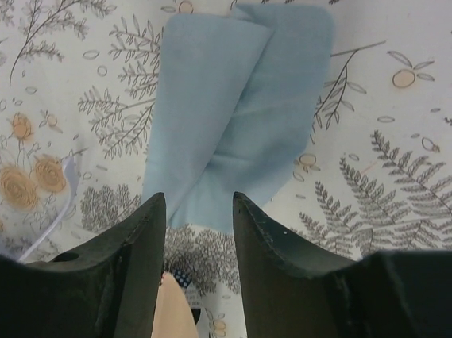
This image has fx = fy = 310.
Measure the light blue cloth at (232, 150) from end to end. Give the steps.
Actual span ≈ 12.8 cm
Edge pixels: (222, 231), (252, 5)
Apparent span = √((252 − 222)² + (231 − 5)²) = 228 px
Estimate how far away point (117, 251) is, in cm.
8.0
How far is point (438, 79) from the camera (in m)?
0.133
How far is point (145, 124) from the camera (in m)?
0.187
